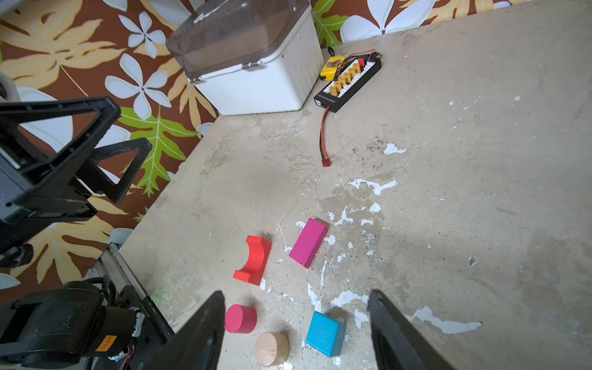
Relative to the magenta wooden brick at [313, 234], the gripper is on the left.
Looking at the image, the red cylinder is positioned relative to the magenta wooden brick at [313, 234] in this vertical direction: down.
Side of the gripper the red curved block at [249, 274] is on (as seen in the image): left
